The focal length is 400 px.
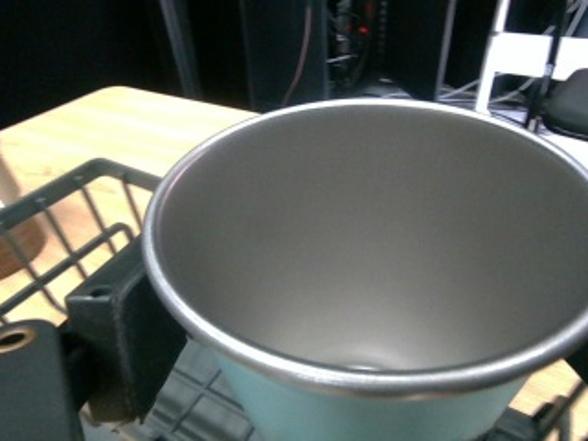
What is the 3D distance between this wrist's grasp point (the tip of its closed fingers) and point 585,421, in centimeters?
17.3

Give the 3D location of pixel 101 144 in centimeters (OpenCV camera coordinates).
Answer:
(-21.0, -8.4, 45.2)

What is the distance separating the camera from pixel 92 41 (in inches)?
48.90

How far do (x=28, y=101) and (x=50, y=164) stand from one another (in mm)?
922

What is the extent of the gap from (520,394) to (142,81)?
1.488 meters

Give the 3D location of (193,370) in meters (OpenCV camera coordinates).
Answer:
(-0.047, 0.071, 0.194)

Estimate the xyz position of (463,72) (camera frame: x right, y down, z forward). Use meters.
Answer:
(0.778, -0.677, 1.772)

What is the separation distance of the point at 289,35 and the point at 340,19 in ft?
2.039

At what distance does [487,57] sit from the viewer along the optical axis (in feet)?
4.970

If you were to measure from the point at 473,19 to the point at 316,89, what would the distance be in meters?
0.780

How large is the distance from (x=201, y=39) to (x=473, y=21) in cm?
112.2

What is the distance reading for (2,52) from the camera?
1073 mm

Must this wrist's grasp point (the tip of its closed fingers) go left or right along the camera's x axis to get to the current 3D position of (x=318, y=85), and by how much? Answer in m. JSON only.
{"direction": "right", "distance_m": 0.076}

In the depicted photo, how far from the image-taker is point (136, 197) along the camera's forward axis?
36.4 cm

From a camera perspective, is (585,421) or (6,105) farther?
(6,105)

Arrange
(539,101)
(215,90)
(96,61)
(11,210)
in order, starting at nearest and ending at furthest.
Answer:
1. (11,210)
2. (539,101)
3. (96,61)
4. (215,90)

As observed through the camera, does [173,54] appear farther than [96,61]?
Yes

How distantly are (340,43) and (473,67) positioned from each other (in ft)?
2.014

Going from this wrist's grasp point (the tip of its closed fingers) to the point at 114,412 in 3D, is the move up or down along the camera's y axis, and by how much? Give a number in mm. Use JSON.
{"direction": "down", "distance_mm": 26}

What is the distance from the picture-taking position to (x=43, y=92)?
46.35 inches

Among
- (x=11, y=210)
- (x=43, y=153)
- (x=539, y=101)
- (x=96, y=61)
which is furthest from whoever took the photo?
(x=96, y=61)

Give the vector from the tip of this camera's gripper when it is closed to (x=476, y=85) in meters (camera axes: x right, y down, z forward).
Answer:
(0.823, -0.627, 1.662)

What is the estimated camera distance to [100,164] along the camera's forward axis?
0.208 metres

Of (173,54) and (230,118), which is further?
(173,54)

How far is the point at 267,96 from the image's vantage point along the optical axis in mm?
1399

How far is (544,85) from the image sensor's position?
0.868 metres

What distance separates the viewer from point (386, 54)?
6.268ft
